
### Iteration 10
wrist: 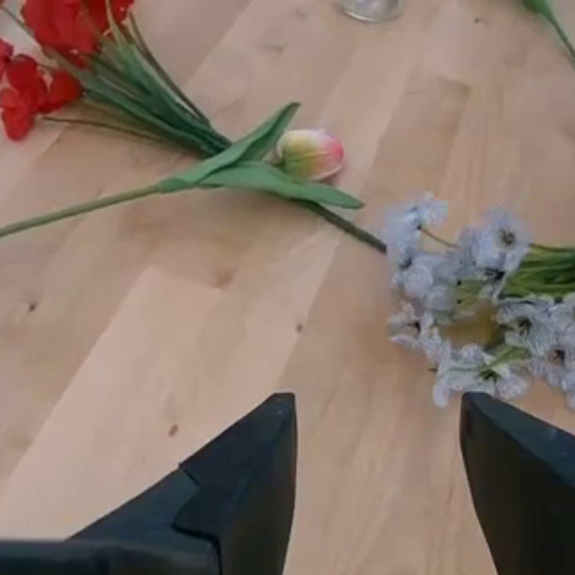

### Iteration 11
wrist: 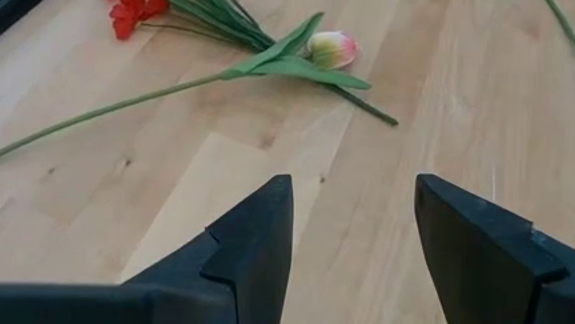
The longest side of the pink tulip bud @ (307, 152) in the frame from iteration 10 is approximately 4.2 cm.
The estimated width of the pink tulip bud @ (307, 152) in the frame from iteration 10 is 3.0 cm.
